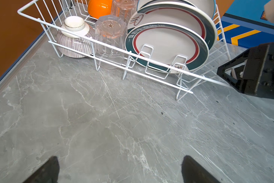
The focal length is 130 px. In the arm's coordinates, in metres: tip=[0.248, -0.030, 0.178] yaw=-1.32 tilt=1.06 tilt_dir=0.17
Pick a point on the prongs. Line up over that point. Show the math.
Prongs: pixel (147, 52)
Going straight down, the gripper lands at: (106, 175)
Offset right in the image ≈ 0.084 m
Offset up in the image ≈ 0.240 m
Image right, in the arm's axes = (cos(yaw), sin(yaw)) = (cos(-1.32), sin(-1.32)) = (0.248, -0.969)
Image up, in the arm's axes = (-sin(yaw), cos(yaw)) = (0.969, 0.248)
Move = offset right · image right + offset up · image up = 0.084 · (0.248, -0.969) + 0.240 · (0.969, 0.248) = (0.253, -0.022) m
New position = tip + move = (0.248, -0.030) + (0.253, -0.022) = (0.501, -0.052) m
Distance to move = √(0.253² + (-0.022)²) = 0.254 m
Lined up already (within 0.02 m)? 0.254 ≥ 0.02, so no
